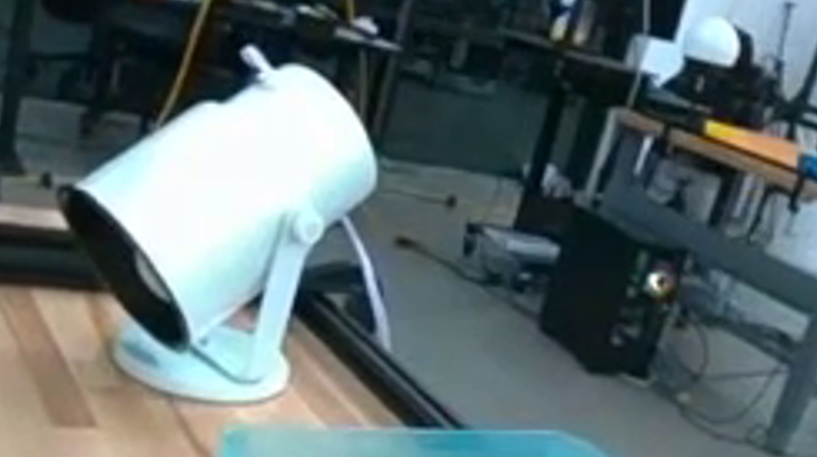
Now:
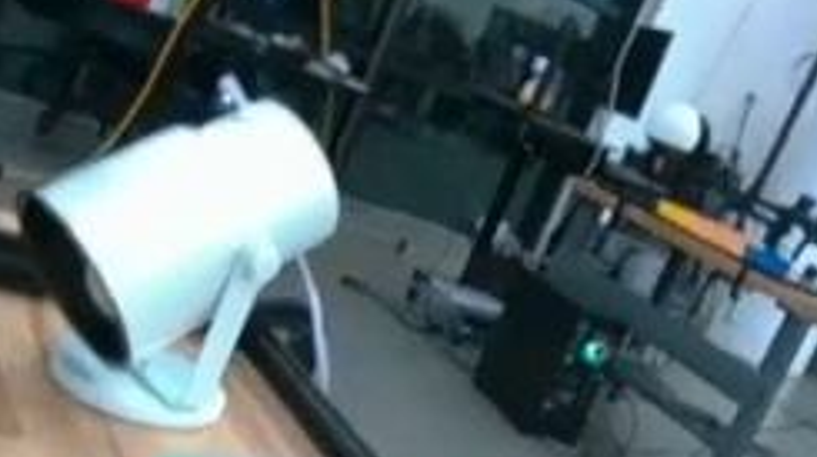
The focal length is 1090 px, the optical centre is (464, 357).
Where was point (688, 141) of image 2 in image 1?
[728, 56]
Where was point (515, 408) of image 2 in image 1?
[583, 348]
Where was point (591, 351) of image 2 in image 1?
[654, 282]
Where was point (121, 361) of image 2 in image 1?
[182, 342]
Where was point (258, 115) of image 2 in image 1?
[283, 81]
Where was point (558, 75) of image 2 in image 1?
[588, 7]
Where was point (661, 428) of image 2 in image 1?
[733, 351]
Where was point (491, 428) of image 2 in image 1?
[561, 370]
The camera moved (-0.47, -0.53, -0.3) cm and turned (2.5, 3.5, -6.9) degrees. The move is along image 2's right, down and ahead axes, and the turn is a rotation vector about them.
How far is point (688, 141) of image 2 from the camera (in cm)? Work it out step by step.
Match in image 1: (728, 56)
Lens distortion: small
With the camera's turn undone = (728, 56) rotated by (-2.5, -3.5, 6.9) degrees = (687, 139)
Parallax in y = 139 - 141 = -2 px, too small to triangulate
Depth by eye ≈ 383.4 cm
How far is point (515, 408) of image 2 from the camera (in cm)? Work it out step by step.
Match in image 1: (583, 348)
Lens distortion: small
With the camera's turn undone = (583, 348) rotated by (-2.5, -3.5, 6.9) degrees = (514, 406)
Parallax in y = 406 - 408 = -2 px, too small to triangulate
Depth by eye ≈ 374.3 cm
